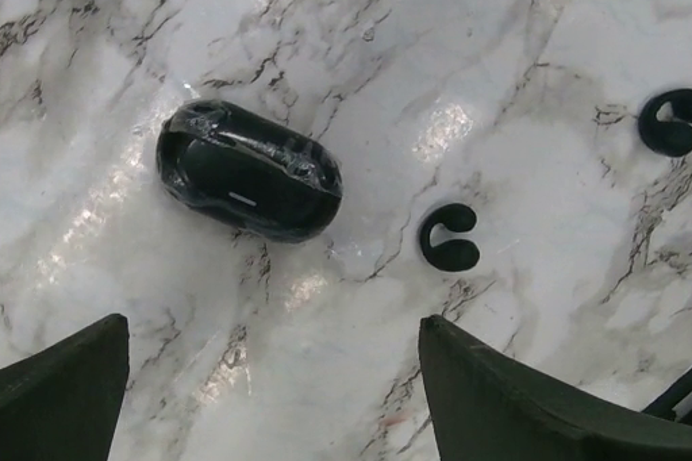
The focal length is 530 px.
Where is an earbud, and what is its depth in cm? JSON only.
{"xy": [673, 139], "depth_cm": 20.3}
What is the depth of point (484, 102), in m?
0.20
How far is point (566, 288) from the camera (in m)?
0.23
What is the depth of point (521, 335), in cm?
23.3
